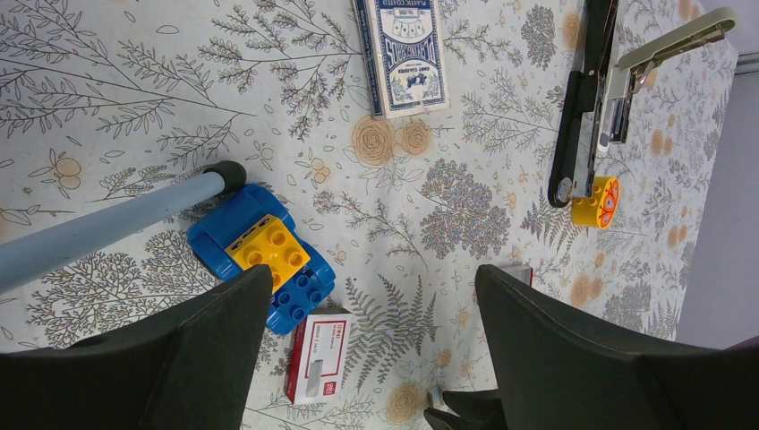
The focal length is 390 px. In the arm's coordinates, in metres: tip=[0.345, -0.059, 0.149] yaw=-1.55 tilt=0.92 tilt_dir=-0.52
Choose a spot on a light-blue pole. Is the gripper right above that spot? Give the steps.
Light-blue pole: at (35, 254)
Where the gripper would land: (297, 238)
Offset right in the image ≈ -0.103 m
Offset up in the image ≈ 0.012 m (measured in the arm's xy plane; from this camera angle, the point appears below the landing spot)
Image right, in the arm's axes = (cos(yaw), sin(yaw)) = (cos(-1.55), sin(-1.55)) = (0.021, -1.000)
Image up, in the arm's axes = (-sin(yaw), cos(yaw)) = (1.000, 0.021)
Move = offset right * image right + offset up * image up = -0.103 * (0.021, -1.000) + 0.012 * (1.000, 0.021) = (0.010, 0.103) m
Goal = tip + move = (0.345, -0.059) + (0.010, 0.103) = (0.355, 0.044) m
Length of the move = sqrt(0.010^2 + 0.103^2) = 0.103 m
Lined up (within 0.02 m)? 0.103 >= 0.02, so no
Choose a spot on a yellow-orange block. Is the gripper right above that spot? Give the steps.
Yellow-orange block: at (267, 245)
Where the gripper would land: (297, 238)
Offset right in the image ≈ -0.017 m
Offset up in the image ≈ -0.003 m
Image right, in the arm's axes = (cos(yaw), sin(yaw)) = (cos(-1.55), sin(-1.55)) = (0.021, -1.000)
Image up, in the arm's axes = (-sin(yaw), cos(yaw)) = (1.000, 0.021)
Move = offset right * image right + offset up * image up = -0.017 * (0.021, -1.000) + (-0.003) * (1.000, 0.021) = (-0.003, 0.017) m
Goal = tip + move = (0.345, -0.059) + (-0.003, 0.017) = (0.342, -0.042) m
Length of the move = sqrt((-0.003)^2 + 0.017^2) = 0.017 m
Lined up (within 0.02 m)? 0.017 < 0.02, so yes
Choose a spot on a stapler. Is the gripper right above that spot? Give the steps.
Stapler: at (604, 85)
Where the gripper would land: (297, 238)
Offset right in the image ≈ 0.367 m
Offset up in the image ≈ 0.132 m
Image right, in the arm's axes = (cos(yaw), sin(yaw)) = (cos(-1.55), sin(-1.55)) = (0.021, -1.000)
Image up, in the arm's axes = (-sin(yaw), cos(yaw)) = (1.000, 0.021)
Move = offset right * image right + offset up * image up = 0.367 * (0.021, -1.000) + 0.132 * (1.000, 0.021) = (0.140, -0.364) m
Goal = tip + move = (0.345, -0.059) + (0.140, -0.364) = (0.485, -0.423) m
Length of the move = sqrt(0.140^2 + (-0.364)^2) = 0.390 m
Lined up (within 0.02 m)? 0.390 >= 0.02, so no
